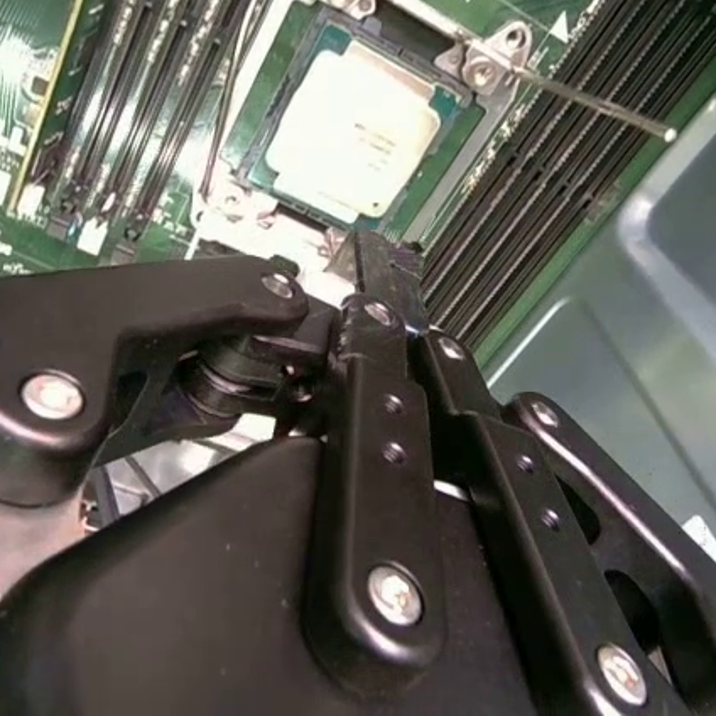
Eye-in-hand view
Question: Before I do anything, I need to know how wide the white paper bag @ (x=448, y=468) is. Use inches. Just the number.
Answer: Not visible.

Question: gripper aperture needed for the chip @ (x=358, y=124) (inches)? Just the number.
Answer: 1.7

